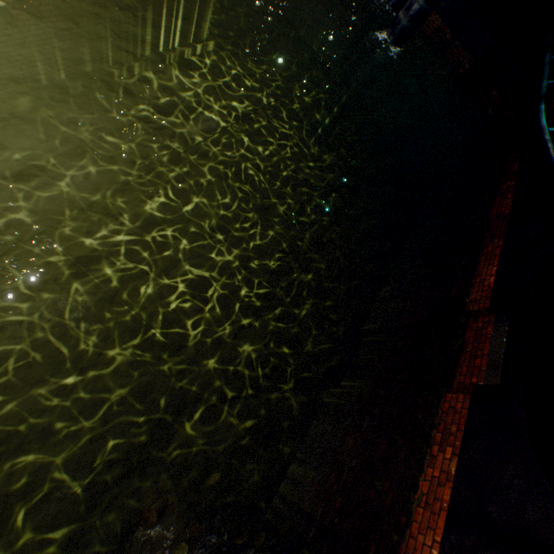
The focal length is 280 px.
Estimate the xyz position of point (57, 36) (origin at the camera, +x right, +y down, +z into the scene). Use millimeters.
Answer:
(-4558, -4990, 5754)

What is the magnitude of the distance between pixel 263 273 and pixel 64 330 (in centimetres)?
499

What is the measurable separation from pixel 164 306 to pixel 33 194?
3.75m

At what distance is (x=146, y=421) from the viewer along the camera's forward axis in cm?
592

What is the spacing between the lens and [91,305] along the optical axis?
20.1 feet

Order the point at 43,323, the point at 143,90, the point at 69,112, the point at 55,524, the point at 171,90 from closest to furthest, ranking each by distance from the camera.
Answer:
the point at 55,524 → the point at 43,323 → the point at 69,112 → the point at 143,90 → the point at 171,90

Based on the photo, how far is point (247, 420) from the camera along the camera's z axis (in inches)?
254

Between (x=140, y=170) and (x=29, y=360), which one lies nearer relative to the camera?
(x=29, y=360)

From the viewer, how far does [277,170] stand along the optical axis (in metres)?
10.2

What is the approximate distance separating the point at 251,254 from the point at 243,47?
8938mm

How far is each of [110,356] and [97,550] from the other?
3.35 m

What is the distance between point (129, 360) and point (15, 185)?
451 cm

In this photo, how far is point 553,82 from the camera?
17.4 feet

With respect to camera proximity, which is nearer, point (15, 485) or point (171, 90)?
point (15, 485)

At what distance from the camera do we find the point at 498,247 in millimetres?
6137

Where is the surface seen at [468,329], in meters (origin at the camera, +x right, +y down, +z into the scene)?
(3.68, 1.00, 5.31)

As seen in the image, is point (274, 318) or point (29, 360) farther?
point (274, 318)

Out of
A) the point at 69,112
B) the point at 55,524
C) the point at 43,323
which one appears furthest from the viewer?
the point at 69,112

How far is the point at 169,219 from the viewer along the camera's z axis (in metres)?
7.74

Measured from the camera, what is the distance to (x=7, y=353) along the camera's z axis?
17.7 feet

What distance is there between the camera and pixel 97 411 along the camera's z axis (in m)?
5.73

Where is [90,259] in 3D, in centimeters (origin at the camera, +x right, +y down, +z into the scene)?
(-431, -41, 640)

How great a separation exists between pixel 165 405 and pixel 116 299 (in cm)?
264
